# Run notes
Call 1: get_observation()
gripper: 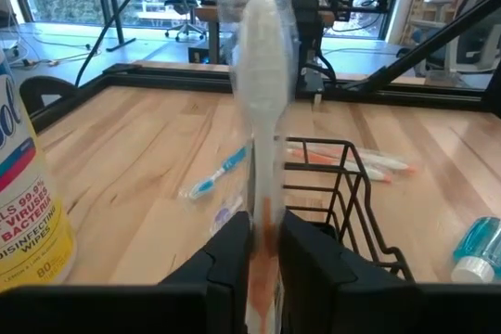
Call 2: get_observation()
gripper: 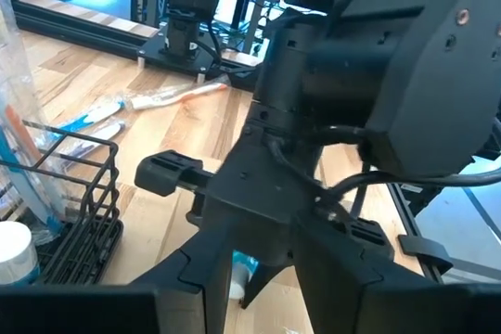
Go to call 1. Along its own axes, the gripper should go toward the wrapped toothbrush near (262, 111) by 0 cm left and 4 cm up.
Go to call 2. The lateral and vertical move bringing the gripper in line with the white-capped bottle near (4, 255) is 12 cm left and 3 cm down.
